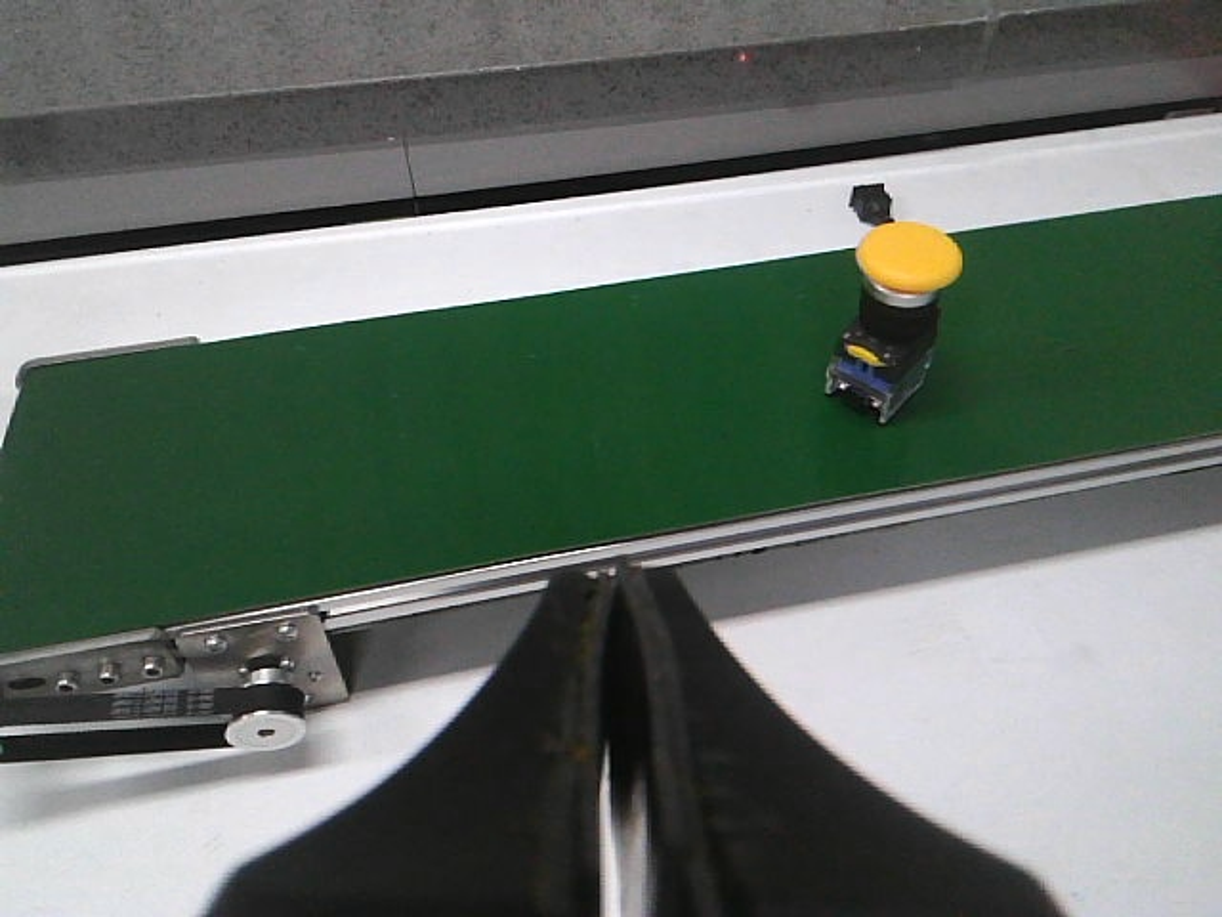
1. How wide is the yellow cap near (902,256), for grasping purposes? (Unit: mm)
36 millimeters
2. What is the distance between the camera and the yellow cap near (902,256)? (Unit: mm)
342 millimeters
